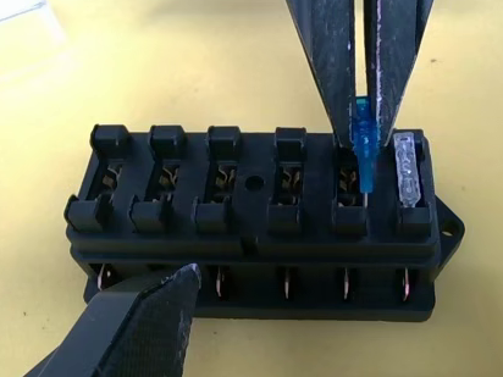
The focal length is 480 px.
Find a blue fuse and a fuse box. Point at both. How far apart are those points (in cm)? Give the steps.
Blue fuse: pixel (364, 145), depth ≈ 10.1 cm
Fuse box: pixel (263, 212), depth ≈ 11.2 cm
Offset in the image plane ≈ 2.6 cm
Depth offset = 11.2 − 10.1 = 1.1 cm
Distance = √(offset in the image plane² + depth offset²) = √(2.6² + 1.1²) = 2.8 cm
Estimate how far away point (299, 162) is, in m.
0.119
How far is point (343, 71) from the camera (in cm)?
9.2
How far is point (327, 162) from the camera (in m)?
0.118
